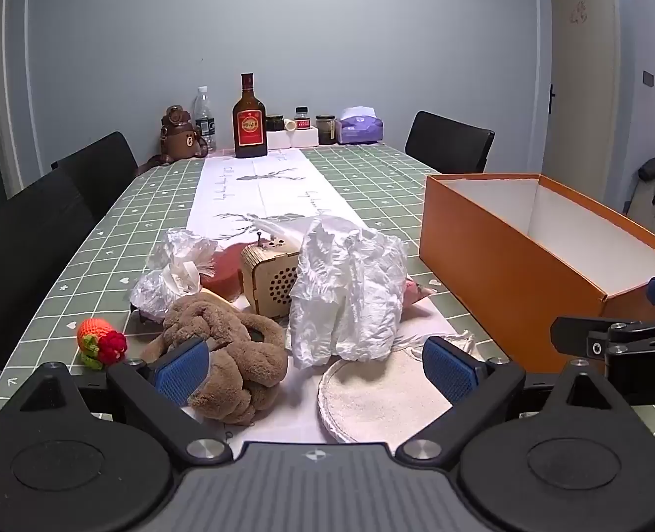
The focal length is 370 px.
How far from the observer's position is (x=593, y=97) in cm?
184.4

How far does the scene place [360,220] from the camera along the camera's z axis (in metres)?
0.612

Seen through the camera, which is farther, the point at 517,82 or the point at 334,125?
the point at 517,82

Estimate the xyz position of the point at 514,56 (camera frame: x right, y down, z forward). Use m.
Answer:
(0.800, -0.876, 1.229)

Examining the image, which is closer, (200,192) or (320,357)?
(320,357)

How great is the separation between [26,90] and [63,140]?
0.256m

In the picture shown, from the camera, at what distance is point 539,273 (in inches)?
10.79

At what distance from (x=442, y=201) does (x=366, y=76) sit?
93.8cm

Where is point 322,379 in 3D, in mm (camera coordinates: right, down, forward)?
(-4, 94, 297)

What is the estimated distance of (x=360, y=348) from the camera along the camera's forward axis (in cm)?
29.6

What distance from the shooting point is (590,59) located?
175.5cm

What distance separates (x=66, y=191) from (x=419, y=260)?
62.3cm

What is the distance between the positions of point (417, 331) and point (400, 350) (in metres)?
0.041

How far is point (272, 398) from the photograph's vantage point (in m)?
0.270

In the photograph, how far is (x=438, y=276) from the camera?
44.9 cm

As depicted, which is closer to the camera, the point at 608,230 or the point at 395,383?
the point at 395,383

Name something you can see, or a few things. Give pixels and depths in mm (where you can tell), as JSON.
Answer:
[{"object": "tissue pack", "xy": [359, 128], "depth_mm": 1150}, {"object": "water bottle", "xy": [203, 114]}, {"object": "long tabletop", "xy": [363, 171], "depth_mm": 881}, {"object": "liquor bottle", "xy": [249, 119], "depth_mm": 978}, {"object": "white runner", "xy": [259, 190], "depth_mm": 748}]

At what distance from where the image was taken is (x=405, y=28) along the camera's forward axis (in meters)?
1.097
